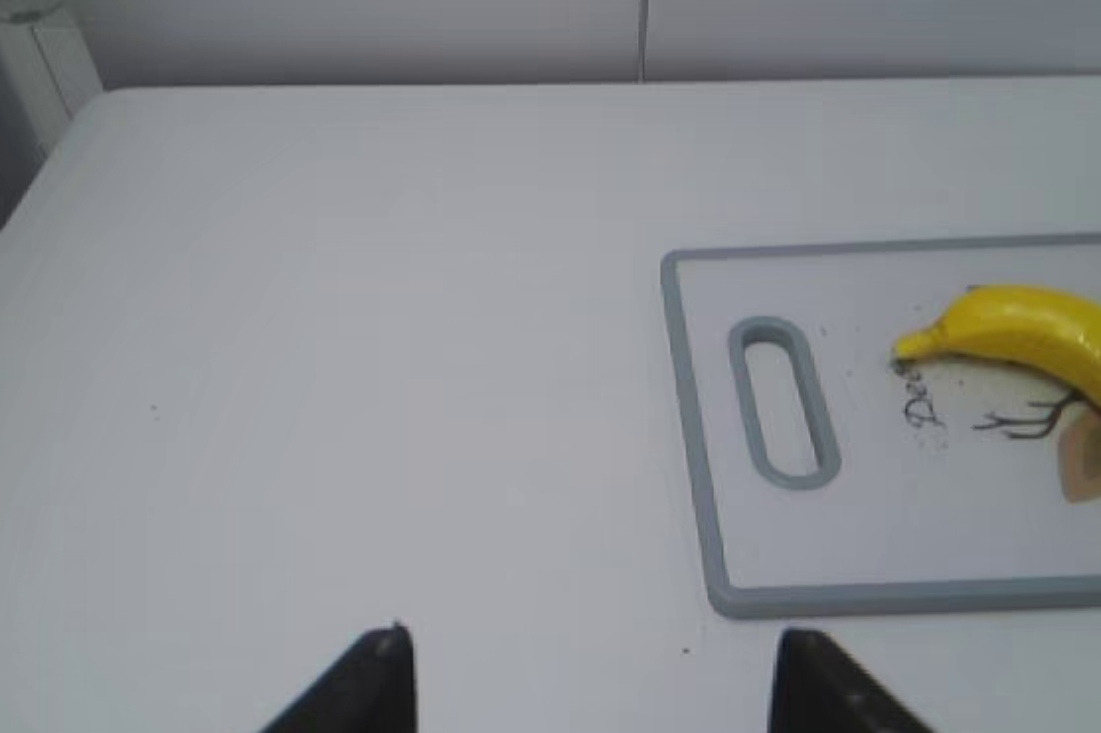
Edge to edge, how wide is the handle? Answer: 1.5 inches
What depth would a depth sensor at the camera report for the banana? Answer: 17.6 inches
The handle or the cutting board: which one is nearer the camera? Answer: The cutting board
